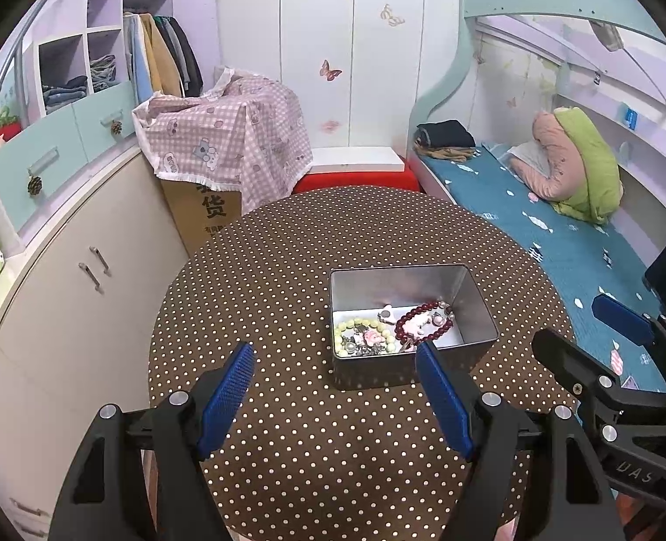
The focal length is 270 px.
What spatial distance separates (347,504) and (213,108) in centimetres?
103.8

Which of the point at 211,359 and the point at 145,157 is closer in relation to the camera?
the point at 211,359

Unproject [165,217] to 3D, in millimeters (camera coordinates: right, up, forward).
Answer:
(-721, 230, 993)

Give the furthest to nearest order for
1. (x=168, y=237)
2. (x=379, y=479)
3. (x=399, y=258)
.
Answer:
1. (x=168, y=237)
2. (x=399, y=258)
3. (x=379, y=479)

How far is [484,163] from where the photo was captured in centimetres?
136.3

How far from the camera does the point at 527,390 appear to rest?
21.7 cm

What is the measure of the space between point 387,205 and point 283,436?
0.397 m

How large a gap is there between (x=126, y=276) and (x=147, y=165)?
0.438 m

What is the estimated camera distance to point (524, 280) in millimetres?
331

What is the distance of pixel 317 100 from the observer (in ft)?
4.516

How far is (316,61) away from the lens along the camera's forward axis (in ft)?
3.943

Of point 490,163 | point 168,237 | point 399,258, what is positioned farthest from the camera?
point 490,163

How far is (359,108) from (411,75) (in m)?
0.394

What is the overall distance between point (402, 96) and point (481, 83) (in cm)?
56.6

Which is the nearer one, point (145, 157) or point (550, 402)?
point (550, 402)

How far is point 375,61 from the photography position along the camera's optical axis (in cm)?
120.6

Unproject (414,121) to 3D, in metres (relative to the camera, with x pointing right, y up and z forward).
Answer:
(0.500, 0.932, 1.453)

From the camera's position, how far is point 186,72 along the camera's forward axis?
94.8 cm

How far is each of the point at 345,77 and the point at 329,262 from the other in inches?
56.72

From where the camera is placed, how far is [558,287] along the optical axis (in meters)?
0.684

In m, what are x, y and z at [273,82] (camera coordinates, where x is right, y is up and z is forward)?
(-0.301, 0.940, 1.097)

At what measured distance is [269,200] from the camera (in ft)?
3.121

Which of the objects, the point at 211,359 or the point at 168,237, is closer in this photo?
the point at 211,359
